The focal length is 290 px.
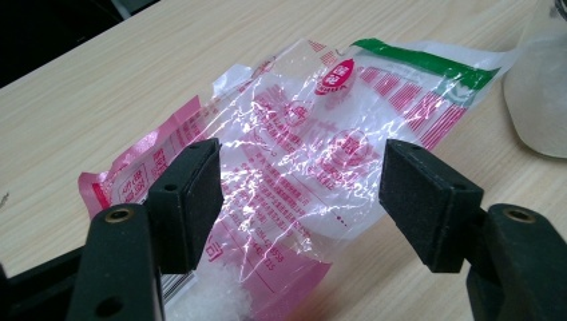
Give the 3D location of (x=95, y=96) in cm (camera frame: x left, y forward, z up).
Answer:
(19.2, 29.5, 6.5)

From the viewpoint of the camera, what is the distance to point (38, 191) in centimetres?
23.0

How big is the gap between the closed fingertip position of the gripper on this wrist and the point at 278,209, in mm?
32

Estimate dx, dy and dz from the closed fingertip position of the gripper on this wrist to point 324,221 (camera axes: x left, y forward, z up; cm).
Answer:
(-0.9, 1.7, -2.0)

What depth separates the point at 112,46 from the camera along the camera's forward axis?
0.356 m

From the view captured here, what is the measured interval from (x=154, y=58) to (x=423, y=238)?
1.065 feet

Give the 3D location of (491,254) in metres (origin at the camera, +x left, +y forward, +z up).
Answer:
(-0.043, 0.059, -0.019)

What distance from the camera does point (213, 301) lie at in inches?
4.92

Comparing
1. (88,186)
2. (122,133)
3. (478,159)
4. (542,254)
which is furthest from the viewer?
(122,133)

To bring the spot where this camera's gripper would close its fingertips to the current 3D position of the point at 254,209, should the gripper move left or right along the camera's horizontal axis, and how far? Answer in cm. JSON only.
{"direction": "left", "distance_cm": 2.4}

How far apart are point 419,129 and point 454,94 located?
0.074 ft

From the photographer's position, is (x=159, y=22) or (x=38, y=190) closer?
(x=38, y=190)

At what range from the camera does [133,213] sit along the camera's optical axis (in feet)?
0.227

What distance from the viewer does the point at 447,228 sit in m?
0.068

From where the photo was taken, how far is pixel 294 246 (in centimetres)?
12.8

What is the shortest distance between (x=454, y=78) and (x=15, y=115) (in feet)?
1.338

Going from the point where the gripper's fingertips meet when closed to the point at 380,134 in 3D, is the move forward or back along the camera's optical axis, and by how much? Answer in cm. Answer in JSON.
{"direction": "forward", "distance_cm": 2.9}

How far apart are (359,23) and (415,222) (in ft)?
0.773

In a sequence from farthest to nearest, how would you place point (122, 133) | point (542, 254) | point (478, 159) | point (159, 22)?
point (159, 22) > point (122, 133) > point (478, 159) > point (542, 254)

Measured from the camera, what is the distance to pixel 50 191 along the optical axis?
227mm

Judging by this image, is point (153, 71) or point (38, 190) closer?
point (38, 190)

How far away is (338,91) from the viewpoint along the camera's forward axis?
166 millimetres

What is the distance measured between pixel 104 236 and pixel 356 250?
4.66 inches

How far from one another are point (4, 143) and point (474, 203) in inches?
15.11

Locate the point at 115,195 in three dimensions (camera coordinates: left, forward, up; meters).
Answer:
(0.107, 0.185, -0.023)

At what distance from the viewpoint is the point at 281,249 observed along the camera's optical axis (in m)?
0.128

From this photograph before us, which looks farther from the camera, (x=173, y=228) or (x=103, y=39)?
(x=103, y=39)
